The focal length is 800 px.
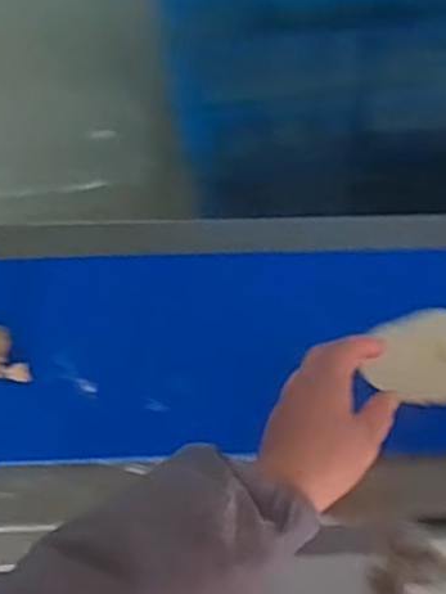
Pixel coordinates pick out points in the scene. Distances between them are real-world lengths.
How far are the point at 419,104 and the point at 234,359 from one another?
3.444ft

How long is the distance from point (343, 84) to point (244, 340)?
0.96 m

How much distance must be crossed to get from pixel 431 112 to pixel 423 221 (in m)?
0.84

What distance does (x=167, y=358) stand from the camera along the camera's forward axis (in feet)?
2.26

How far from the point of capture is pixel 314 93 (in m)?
1.54

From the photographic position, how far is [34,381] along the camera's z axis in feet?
2.27

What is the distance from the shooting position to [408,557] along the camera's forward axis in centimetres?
50.6

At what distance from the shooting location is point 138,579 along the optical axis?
1.276ft

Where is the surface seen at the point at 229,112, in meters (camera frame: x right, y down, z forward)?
(0.017, -0.325, 1.533)

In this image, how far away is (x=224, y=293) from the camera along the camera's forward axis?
27.76 inches

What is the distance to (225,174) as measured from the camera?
5.298 ft

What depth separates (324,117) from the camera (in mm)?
1583

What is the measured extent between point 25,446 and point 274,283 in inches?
9.77

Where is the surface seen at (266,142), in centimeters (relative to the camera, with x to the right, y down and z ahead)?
(8.7, -28.6, 158.8)

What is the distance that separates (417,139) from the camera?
1.64m

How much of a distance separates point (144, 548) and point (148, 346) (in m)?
0.31

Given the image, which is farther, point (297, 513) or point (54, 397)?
point (54, 397)

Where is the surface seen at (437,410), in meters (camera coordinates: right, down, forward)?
(0.177, 0.093, 0.647)

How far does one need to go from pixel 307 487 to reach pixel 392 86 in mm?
1242
